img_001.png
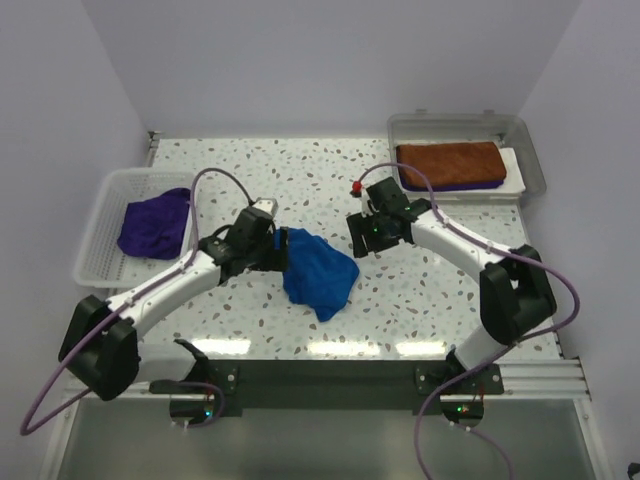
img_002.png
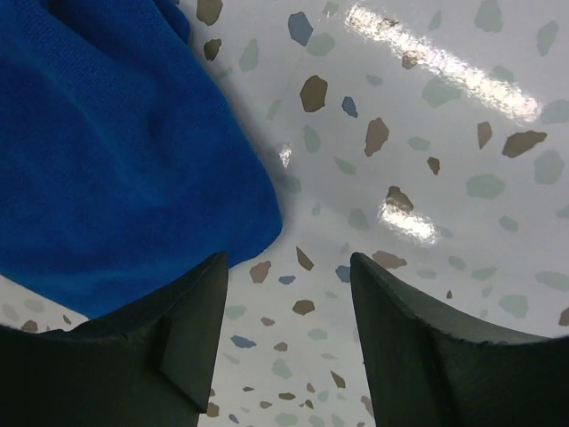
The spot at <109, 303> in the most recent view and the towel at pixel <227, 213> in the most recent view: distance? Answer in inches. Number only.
4.6
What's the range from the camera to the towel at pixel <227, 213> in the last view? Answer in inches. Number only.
8.0
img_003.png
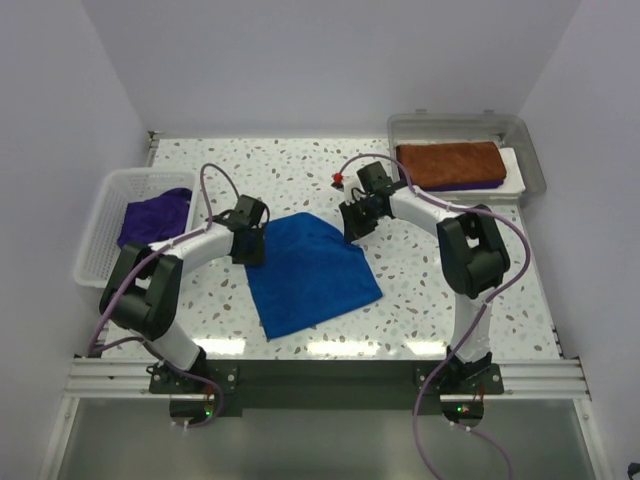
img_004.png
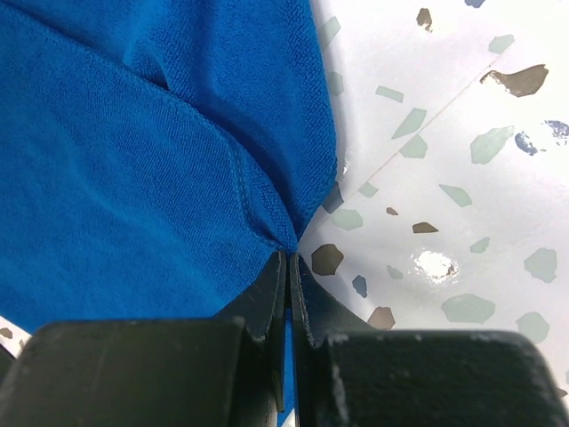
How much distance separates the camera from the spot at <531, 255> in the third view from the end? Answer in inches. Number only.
7.9
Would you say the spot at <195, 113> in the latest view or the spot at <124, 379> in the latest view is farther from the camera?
spot at <195, 113> in the latest view
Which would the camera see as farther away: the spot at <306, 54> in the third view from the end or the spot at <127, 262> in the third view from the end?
spot at <127, 262> in the third view from the end
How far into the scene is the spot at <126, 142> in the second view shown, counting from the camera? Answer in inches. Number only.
7.6
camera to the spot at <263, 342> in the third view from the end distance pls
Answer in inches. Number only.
10.4
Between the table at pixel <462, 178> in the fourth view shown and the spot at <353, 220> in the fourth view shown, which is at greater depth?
spot at <353, 220> in the fourth view shown
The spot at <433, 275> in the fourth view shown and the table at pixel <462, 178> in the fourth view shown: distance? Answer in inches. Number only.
1.8
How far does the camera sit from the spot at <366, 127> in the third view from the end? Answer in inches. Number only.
7.5
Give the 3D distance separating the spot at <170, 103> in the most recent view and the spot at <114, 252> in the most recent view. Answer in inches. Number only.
4.4
